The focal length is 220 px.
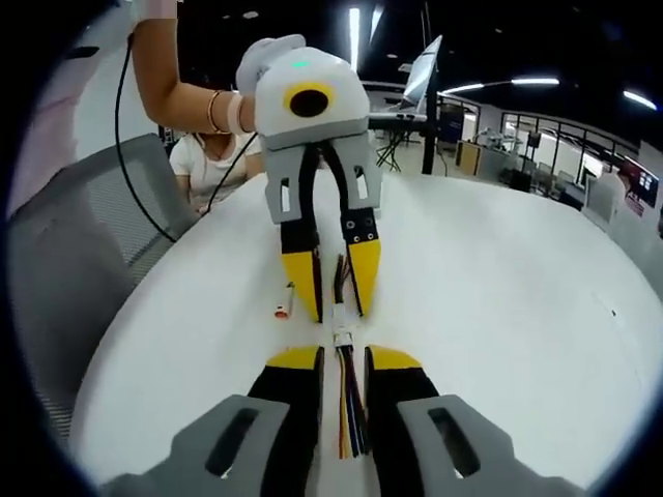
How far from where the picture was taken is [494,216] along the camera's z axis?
312 millimetres

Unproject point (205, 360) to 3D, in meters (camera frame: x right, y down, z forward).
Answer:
(-0.088, 0.072, 0.113)

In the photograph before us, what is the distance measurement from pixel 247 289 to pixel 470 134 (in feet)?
20.778

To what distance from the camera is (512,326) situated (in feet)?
0.423

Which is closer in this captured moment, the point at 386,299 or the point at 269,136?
the point at 269,136

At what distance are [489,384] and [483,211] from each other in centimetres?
32.8

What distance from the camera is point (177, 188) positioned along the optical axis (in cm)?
26.5

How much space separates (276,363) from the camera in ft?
0.291

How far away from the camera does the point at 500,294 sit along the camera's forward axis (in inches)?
6.32

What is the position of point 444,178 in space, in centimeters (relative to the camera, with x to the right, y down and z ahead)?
(27.8, -19.1, 50.0)

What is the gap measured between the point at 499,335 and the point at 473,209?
0.909ft

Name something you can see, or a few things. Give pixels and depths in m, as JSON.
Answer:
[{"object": "seated person", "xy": [212, 155], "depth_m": 0.662}, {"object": "small connector", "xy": [282, 308], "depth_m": 0.150}, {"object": "joined connectors", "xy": [342, 340], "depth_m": 0.126}]

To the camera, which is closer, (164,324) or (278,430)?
(278,430)

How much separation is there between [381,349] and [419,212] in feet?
0.824

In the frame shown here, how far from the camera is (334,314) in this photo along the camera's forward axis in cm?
15.0

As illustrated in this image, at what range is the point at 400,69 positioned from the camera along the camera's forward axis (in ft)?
12.933

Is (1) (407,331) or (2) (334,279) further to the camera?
(2) (334,279)

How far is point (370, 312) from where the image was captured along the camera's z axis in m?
0.155
